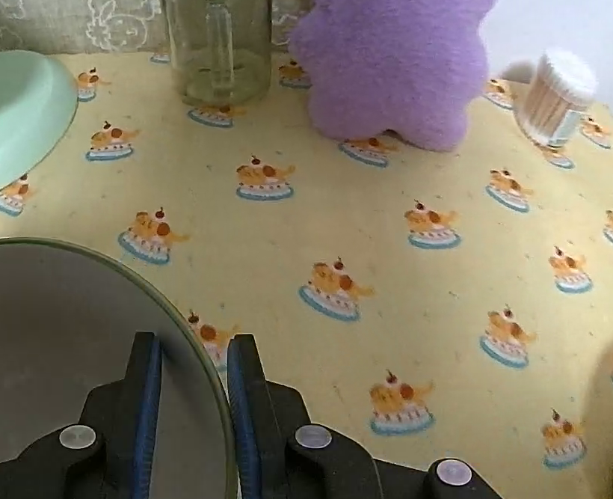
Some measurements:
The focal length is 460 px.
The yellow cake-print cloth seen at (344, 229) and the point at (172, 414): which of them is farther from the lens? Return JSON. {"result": "yellow cake-print cloth seen at (344, 229)"}
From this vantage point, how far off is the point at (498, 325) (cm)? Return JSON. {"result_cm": 26.9}
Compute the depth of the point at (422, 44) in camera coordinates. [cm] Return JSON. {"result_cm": 26.0}
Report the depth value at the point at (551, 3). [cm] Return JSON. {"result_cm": 33.4}
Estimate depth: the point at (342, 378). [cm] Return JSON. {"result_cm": 24.4}
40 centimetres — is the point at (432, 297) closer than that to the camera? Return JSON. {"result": true}
